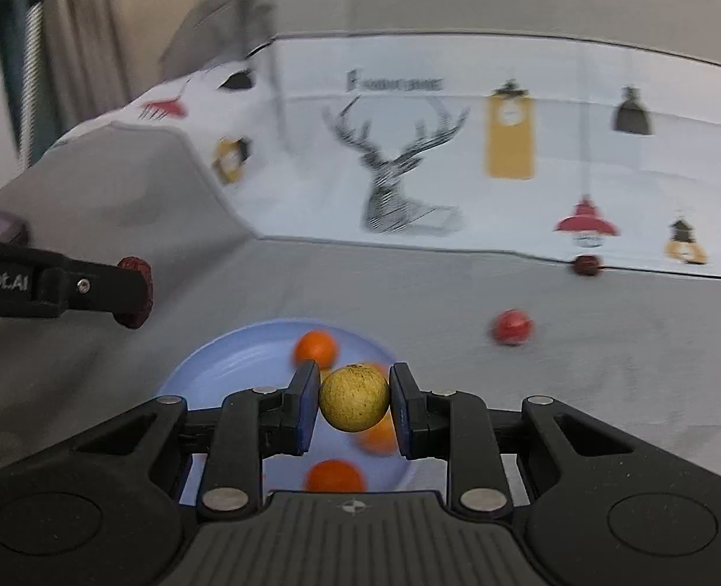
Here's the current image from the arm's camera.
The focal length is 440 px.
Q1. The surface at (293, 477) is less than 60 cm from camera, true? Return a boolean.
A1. true

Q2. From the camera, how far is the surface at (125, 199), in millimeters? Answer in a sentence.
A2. From where the picture was taken, the surface at (125, 199) is about 358 mm away.

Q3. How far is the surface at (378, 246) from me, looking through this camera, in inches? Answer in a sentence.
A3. Along the camera's viewing axis, the surface at (378, 246) is 19.4 in out.

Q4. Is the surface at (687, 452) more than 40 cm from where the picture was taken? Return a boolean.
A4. false

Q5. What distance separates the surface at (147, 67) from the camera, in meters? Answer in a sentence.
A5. The estimated depth of the surface at (147, 67) from the camera is 0.856 m.

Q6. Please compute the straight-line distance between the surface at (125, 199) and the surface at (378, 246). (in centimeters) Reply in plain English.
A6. Straight-line distance, the surface at (125, 199) to the surface at (378, 246): 27.5 cm.

